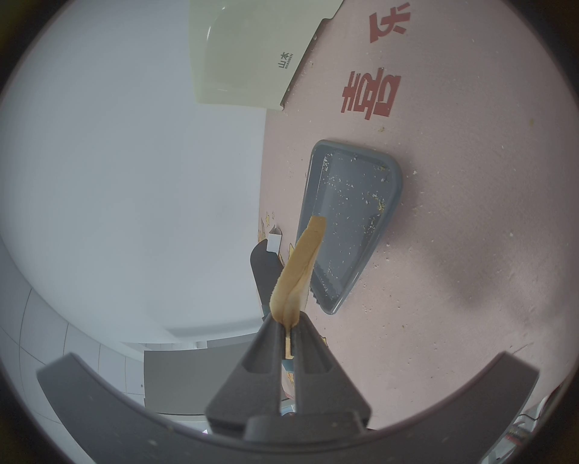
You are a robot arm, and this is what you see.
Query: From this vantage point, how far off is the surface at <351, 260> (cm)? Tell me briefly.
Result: The z-distance from the camera to the surface at <351, 260> is 13.0 centimetres.
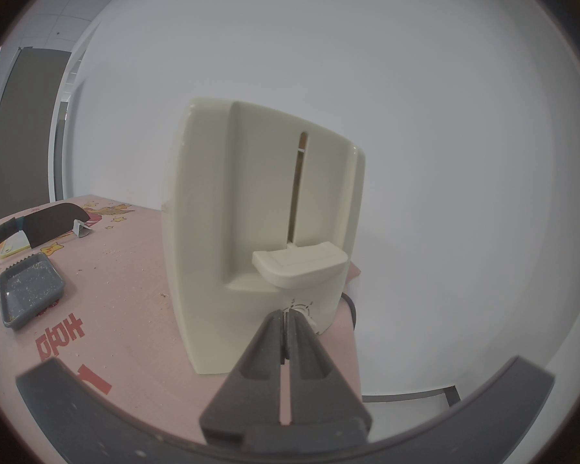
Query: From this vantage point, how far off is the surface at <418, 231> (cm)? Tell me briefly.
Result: The z-distance from the camera to the surface at <418, 231> is 31.1 centimetres.
